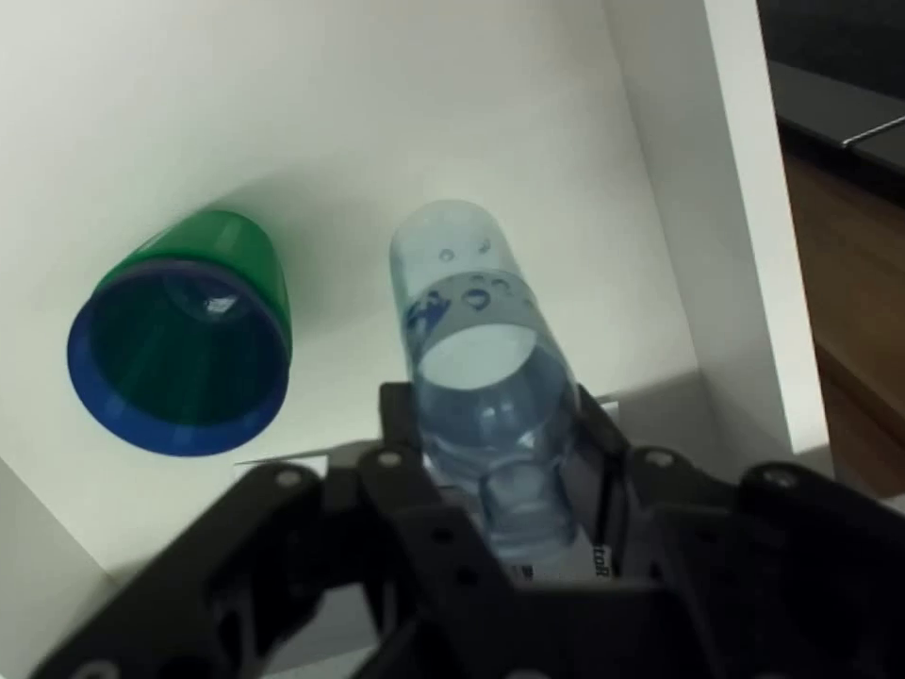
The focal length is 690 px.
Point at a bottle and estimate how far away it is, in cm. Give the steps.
Pixel: (492, 380)
Endpoints: (414, 395), (567, 366)
Apparent size = sqrt((567 - 414)^2 + (395 - 366)^2) = 156 px
Physical size: about 3.4 cm
Depth = focal length * physical size / apparent size = 690 * 3.4 / 156 = 15.0 cm
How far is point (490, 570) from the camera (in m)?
0.091
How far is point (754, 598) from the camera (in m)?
0.085
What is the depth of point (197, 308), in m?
0.328
